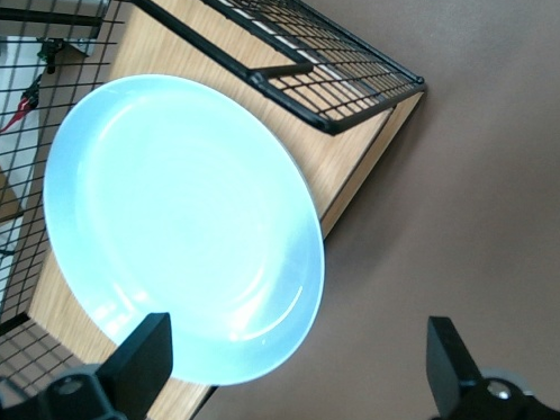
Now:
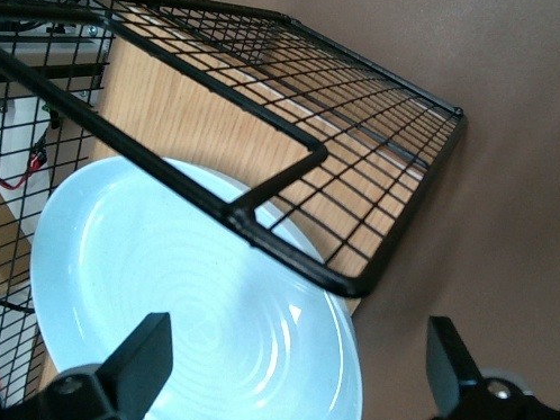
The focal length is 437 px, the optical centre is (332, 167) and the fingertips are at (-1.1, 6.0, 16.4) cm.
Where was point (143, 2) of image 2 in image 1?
out of view
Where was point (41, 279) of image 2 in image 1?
[53, 185]
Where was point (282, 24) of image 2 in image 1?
out of view
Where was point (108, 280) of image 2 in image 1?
[113, 189]
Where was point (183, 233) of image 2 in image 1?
[187, 147]
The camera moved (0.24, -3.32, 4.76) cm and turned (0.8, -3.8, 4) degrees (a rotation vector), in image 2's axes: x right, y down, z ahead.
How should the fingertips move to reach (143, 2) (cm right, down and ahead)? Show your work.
Match in image 1: out of view, so can't triangulate
Estimated depth ≈ 19.6 cm
Right of the camera ≈ -8.6 cm
Down from the camera ≈ -7.5 cm
From the fingertips = (right, down, depth) - fingertips = (-8.6, -7.5, 19.6) - (-1.1, 6.0, 16.4) = (-7.5, -13.5, 3.2) cm
Would closing now pinch that exact spot? no
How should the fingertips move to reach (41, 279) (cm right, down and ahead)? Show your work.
Match in image 1: (53, 185)
Lens distortion: small
With the camera's turn undone = (53, 185) rotated by (-0.8, 3.8, -4) degrees = (94, 208)
Shift in y = 208 - 279 = -71 px
Pixels from centre = 208 - 167 = 41 px
Depth = (focal length × move down - pixels from centre × move ahead) / shift = (437 × (-3.32) - 41 × 4.76) / (-71) = (-1450.84 - 195.16) / (-71) = -1646 / (-71) = 23.2 cm
Right of the camera ≈ -15.7 cm
Down from the camera ≈ 6.0 cm
From the fingertips = (right, down, depth) - fingertips = (-15.7, 6.0, 23.2) - (-1.1, 6.0, 16.4) = (-14.6, 0.0, 6.8) cm
Would closing now pinch that exact spot? no
